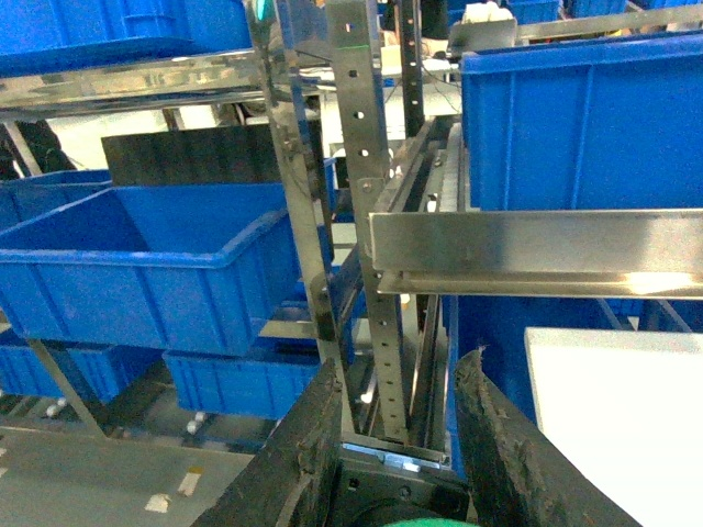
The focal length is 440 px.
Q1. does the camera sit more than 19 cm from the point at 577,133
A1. yes

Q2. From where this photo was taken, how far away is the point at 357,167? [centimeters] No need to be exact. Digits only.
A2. 60

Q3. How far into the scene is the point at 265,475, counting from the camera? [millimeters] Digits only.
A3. 67

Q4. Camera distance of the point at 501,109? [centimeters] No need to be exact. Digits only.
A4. 43

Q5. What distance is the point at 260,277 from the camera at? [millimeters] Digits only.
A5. 676

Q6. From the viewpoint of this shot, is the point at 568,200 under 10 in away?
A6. no

